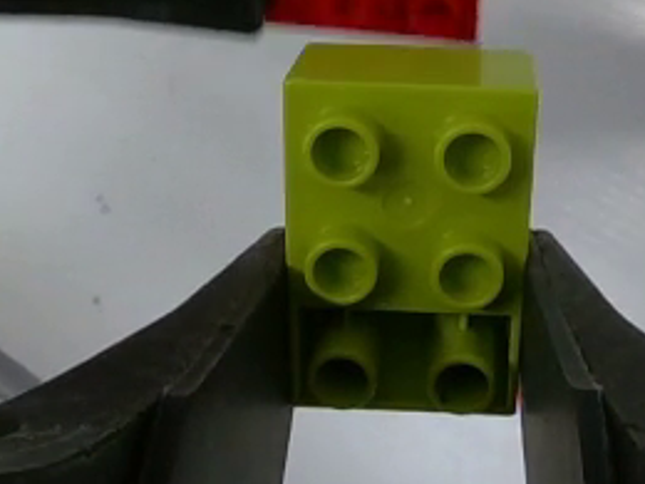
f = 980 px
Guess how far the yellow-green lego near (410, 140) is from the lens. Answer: Estimated at 5 in.
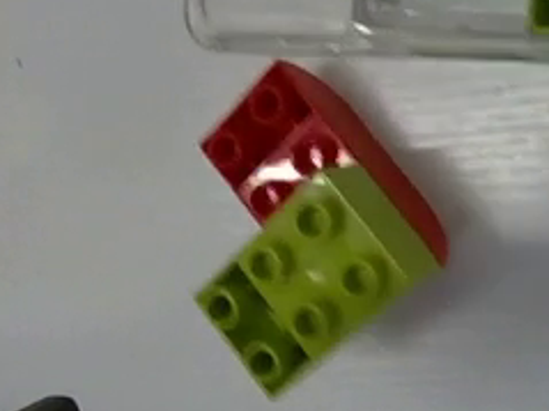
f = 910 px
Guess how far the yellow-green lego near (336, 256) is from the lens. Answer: Estimated at 8 in.
